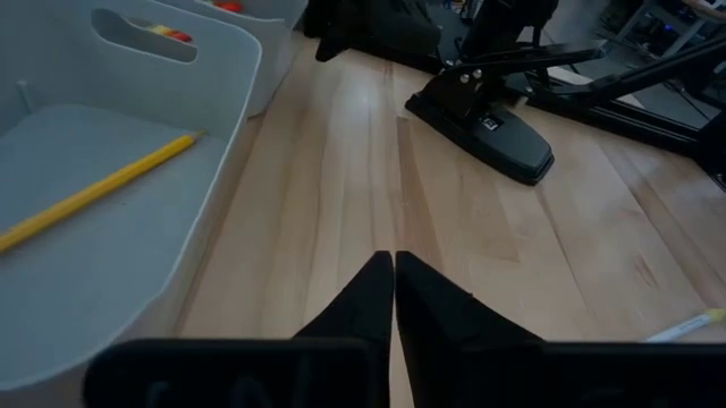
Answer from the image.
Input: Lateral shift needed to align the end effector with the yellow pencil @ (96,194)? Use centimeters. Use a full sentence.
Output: The side offset from the fingertips to the yellow pencil @ (96,194) works out to 15.2 centimeters to the left.
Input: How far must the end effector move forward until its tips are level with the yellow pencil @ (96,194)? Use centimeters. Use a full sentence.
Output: Looking down the gripper's axis, the fingertips are behind the yellow pencil @ (96,194) by 8.5 centimeters.
